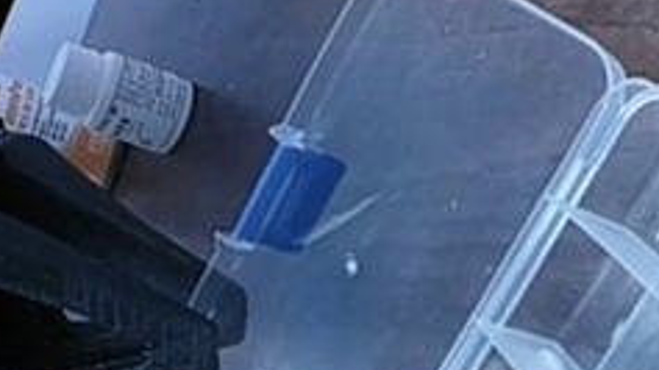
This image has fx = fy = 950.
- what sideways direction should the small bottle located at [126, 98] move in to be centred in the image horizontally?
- right
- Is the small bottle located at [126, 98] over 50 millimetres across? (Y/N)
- N
